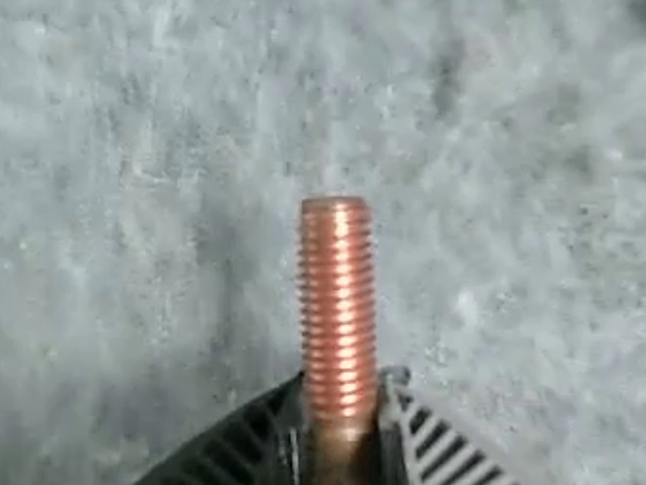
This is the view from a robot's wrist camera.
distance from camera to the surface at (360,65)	0.135 meters
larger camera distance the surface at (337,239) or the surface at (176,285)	The surface at (176,285)
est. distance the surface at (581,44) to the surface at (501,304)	0.044 meters
